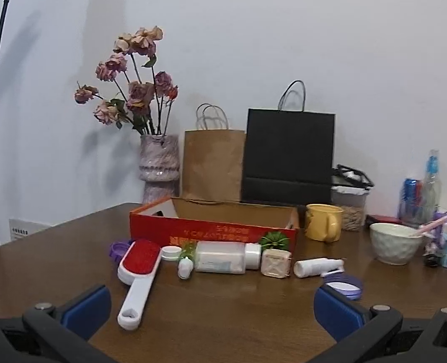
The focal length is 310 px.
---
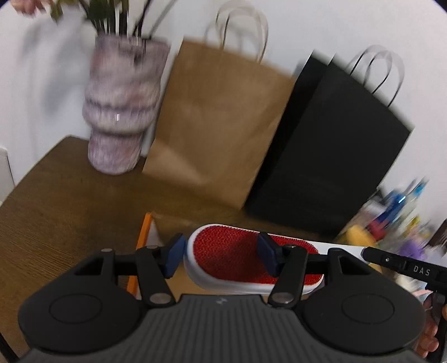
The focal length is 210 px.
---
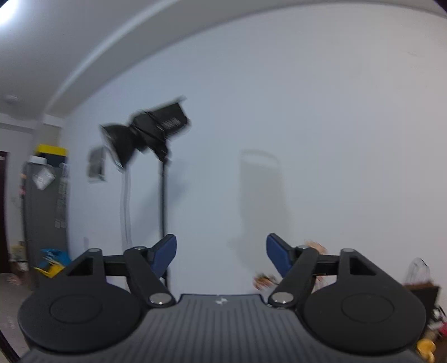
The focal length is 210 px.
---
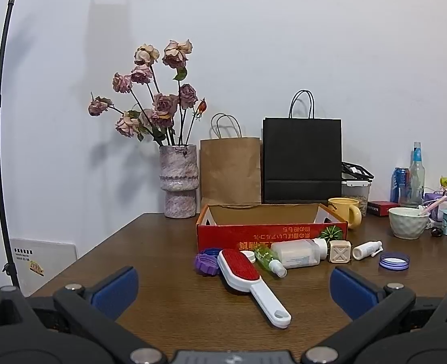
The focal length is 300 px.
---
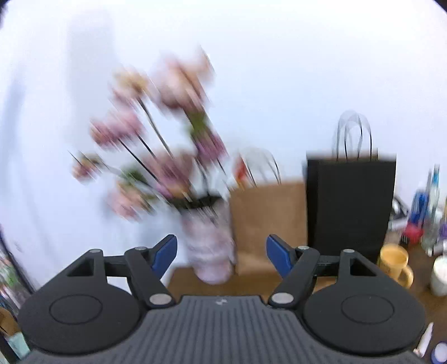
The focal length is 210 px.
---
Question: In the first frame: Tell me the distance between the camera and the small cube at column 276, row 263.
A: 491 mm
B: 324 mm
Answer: A: 491 mm

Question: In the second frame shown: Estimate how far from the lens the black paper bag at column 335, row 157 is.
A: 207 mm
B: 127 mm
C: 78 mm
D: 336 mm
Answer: D: 336 mm

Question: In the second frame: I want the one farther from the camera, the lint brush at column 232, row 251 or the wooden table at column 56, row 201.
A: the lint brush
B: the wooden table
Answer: B: the wooden table

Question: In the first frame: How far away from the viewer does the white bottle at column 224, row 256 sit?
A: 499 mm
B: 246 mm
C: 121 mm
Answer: A: 499 mm

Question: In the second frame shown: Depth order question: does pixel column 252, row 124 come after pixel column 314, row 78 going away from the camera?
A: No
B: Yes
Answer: B: Yes

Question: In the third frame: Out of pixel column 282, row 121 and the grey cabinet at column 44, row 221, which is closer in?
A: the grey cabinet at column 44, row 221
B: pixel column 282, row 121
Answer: B: pixel column 282, row 121

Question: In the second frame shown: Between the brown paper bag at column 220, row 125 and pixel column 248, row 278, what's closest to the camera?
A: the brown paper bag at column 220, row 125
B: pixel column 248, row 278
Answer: B: pixel column 248, row 278

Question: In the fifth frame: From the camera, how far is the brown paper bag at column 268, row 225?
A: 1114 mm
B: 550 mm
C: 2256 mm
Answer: B: 550 mm

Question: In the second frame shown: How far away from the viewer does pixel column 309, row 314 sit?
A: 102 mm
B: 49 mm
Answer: B: 49 mm

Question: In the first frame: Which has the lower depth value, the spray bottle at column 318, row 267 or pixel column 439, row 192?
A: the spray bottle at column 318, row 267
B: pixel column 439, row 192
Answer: A: the spray bottle at column 318, row 267

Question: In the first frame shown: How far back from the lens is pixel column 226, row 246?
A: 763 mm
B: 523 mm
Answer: B: 523 mm

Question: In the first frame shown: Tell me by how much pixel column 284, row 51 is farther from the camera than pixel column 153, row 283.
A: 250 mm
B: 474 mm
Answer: B: 474 mm

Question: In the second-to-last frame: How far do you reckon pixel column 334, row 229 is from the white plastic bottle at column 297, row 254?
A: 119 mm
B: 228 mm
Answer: A: 119 mm

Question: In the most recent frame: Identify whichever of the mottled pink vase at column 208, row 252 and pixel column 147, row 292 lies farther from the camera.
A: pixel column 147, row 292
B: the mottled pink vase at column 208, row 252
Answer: B: the mottled pink vase at column 208, row 252

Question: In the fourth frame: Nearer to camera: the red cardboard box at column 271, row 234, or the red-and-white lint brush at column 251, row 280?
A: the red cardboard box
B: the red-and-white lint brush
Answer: B: the red-and-white lint brush

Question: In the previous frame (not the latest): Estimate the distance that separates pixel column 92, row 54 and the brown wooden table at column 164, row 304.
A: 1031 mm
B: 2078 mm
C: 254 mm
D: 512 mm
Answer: A: 1031 mm

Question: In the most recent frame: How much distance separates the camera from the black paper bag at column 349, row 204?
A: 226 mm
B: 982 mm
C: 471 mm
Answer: C: 471 mm

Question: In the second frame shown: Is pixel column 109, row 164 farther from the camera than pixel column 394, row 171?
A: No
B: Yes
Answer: A: No

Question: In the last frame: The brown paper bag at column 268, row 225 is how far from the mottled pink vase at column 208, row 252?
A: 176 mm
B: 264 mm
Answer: A: 176 mm

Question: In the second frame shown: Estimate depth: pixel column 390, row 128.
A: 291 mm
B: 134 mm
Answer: A: 291 mm

